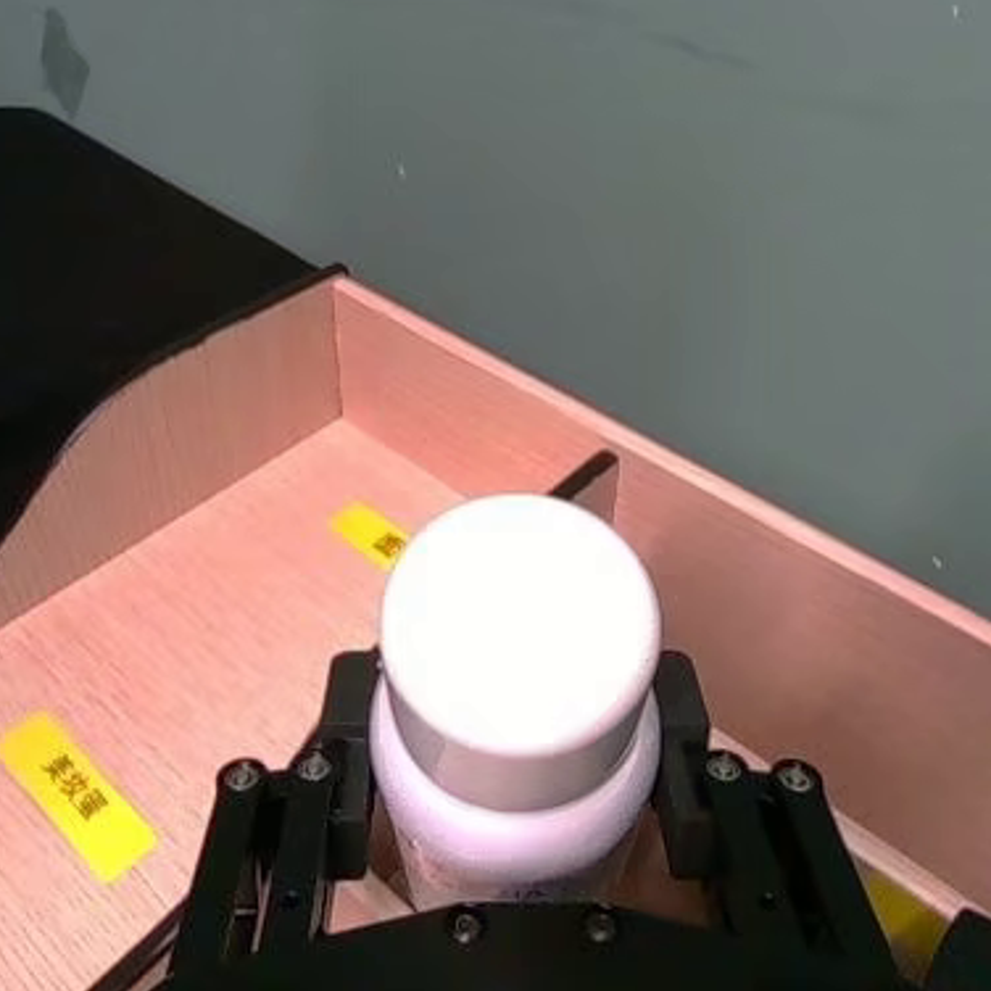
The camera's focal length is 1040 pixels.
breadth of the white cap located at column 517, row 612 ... 0.032 metres
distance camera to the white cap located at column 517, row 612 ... 0.124 metres
